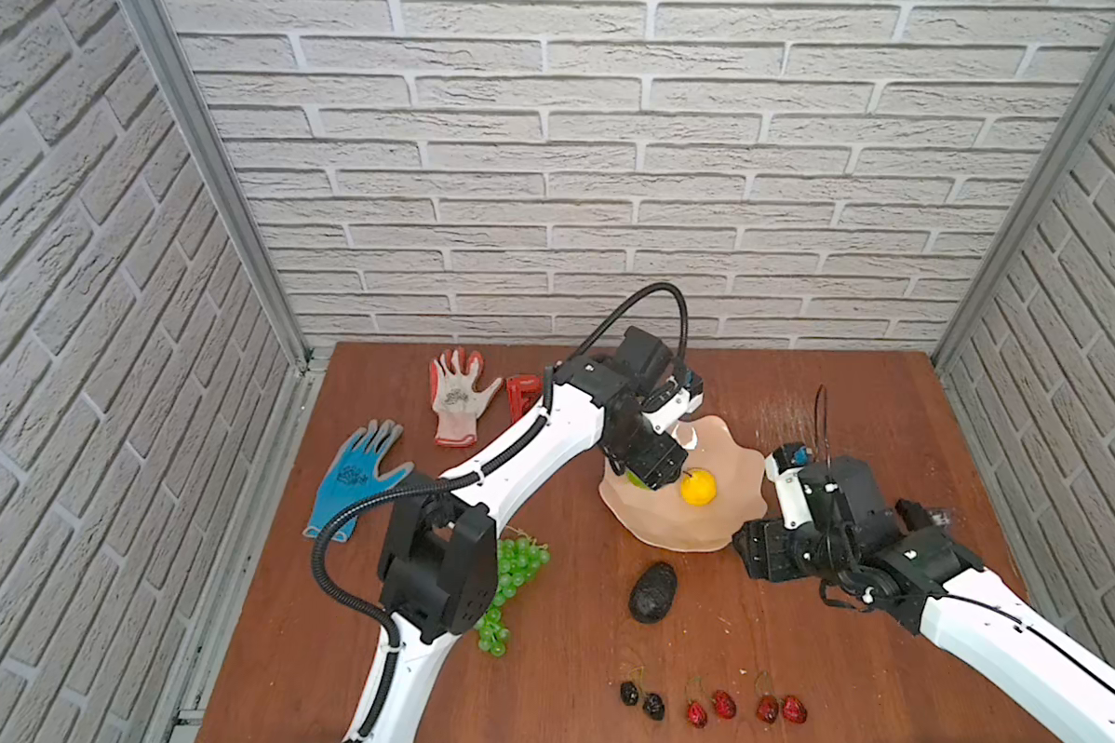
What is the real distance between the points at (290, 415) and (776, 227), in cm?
88.5
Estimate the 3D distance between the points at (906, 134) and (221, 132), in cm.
97.8
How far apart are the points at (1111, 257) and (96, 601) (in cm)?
131.6
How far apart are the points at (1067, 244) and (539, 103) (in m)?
0.783
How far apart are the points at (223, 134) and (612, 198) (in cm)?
56.6
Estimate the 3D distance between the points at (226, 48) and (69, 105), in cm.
23.3
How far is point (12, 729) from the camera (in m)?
0.647
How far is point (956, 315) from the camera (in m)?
1.209
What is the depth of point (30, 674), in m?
0.667
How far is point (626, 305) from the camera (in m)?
0.803
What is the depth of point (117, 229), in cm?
78.6
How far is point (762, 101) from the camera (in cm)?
93.2
